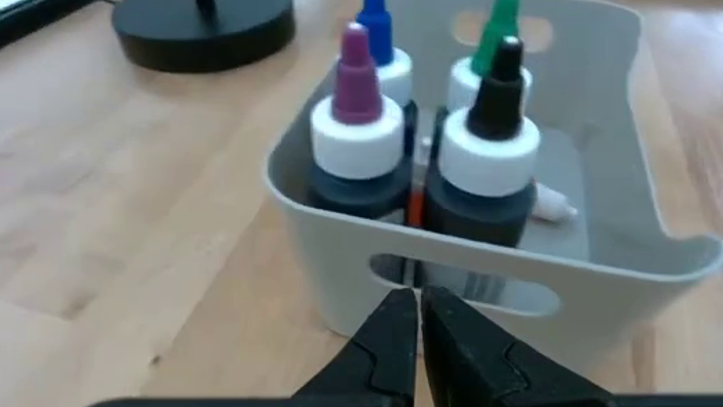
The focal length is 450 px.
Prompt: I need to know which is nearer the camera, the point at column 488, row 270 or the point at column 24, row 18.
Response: point at column 488, row 270

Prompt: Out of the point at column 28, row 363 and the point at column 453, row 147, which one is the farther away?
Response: point at column 28, row 363

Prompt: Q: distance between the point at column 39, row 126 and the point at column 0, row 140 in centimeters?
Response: 2.3

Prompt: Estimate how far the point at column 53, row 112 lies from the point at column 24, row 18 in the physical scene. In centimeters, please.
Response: 16.6

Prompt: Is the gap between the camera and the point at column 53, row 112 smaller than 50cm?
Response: Yes

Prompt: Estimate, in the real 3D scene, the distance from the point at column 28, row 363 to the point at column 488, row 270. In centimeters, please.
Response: 18.5

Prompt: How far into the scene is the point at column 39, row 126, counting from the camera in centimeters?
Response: 30.8

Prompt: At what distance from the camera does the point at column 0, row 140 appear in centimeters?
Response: 29.6

